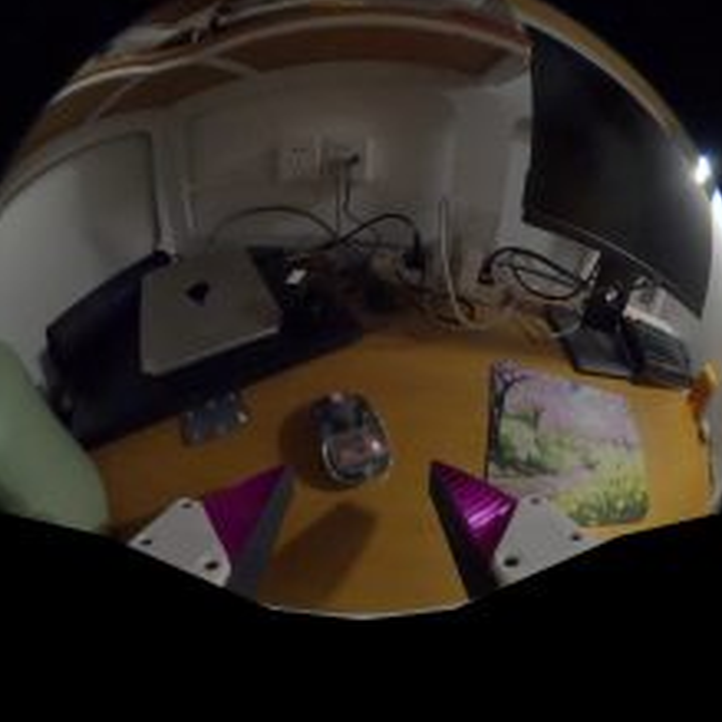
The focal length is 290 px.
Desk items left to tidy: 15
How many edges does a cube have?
A cube has 12 edges.
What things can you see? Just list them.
Laptop, computer mouse, mouse pad, monitor, cables, wall sockets, desk
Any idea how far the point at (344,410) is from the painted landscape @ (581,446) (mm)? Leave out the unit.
275
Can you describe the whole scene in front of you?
I'm looking at a dimly lit wooden desk through a wide-angle camera, with my two purple-lined gripper fingers at the bottom. A computer mouse sits between them, with a closed silver laptop to the left and a colourful mouse pad and a dark monitor to the right. Tangled cables run along the back towards wall sockets.
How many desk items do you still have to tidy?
I still have 15 desk items to tidy.
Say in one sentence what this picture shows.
It shows a gripper reaching over a wooden desk that holds a mouse, a closed laptop, a patterned mouse pad, a monitor and a lot of cables.
